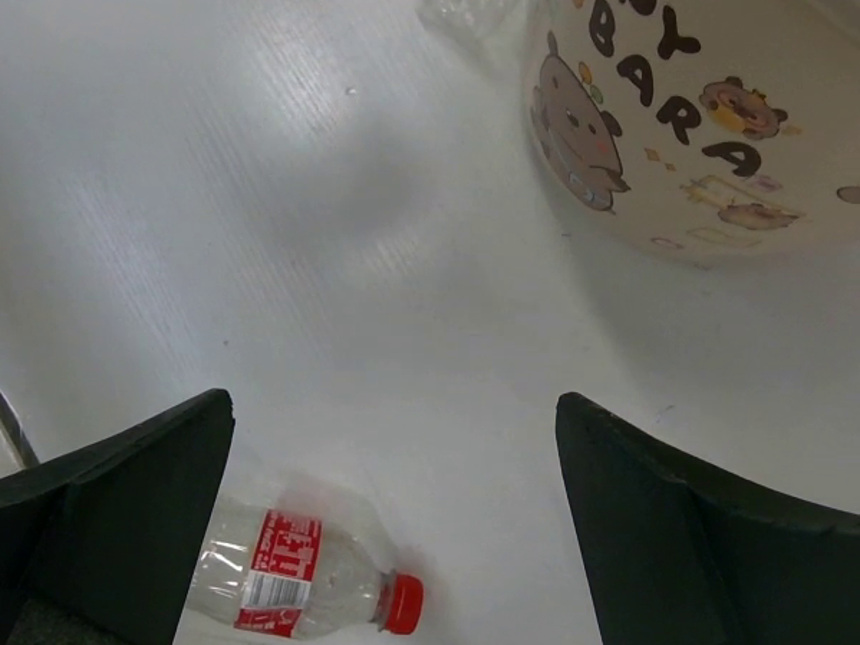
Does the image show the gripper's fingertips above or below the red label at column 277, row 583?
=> Above.
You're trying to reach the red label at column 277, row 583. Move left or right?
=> Left.
